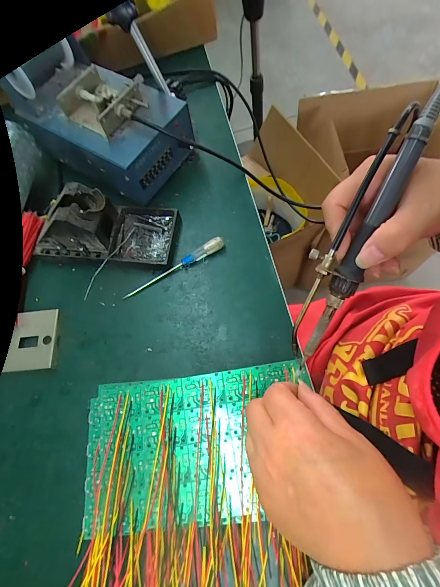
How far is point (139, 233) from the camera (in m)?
0.35
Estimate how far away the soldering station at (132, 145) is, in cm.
37.6
